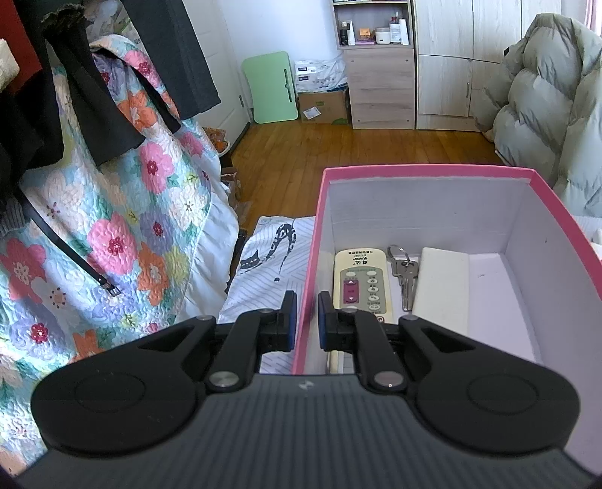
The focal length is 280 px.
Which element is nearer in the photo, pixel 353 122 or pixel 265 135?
pixel 353 122

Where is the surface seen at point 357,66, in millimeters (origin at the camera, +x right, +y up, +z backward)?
(349, 1083, -1574)

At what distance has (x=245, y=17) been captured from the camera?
1.631 m

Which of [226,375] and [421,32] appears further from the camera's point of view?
[421,32]

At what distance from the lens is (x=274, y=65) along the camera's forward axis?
1.924 m

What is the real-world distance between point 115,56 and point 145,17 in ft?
0.526

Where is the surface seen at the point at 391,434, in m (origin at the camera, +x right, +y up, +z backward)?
(0.017, -0.039, -0.042)

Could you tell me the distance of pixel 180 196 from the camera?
2.929ft

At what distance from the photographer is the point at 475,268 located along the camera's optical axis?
0.253 meters

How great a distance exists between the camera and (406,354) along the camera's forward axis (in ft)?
0.256

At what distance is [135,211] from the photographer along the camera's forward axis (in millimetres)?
730

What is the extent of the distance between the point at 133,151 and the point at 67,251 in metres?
0.380

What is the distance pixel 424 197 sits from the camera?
22.8 centimetres

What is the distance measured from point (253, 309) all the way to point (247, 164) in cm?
166.2

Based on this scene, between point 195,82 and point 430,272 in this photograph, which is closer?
point 430,272

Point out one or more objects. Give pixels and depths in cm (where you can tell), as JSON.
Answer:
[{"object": "magenta button panel", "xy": [350, 292], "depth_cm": 24.3}, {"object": "green board", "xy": [271, 87], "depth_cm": 206.6}, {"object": "wooden floor", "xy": [338, 150], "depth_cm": 173.9}, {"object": "pink box", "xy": [314, 240]}, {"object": "cabinet", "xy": [380, 82], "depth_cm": 161.9}, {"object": "ring", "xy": [391, 247]}]

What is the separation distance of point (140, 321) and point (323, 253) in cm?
73.8

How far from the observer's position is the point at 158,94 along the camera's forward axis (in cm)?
74.7
